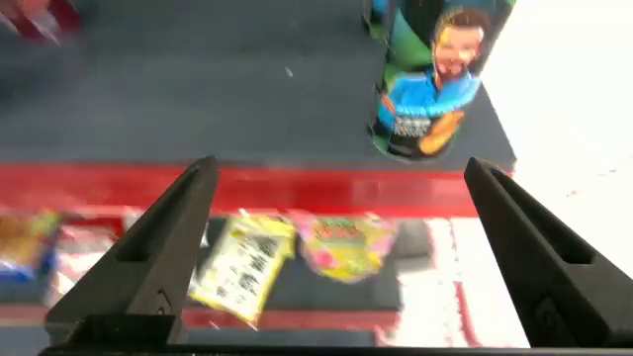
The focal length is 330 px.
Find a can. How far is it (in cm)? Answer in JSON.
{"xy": [445, 31], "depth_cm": 15.8}
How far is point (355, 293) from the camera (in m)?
0.61
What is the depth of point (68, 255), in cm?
62.7
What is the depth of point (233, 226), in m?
0.66
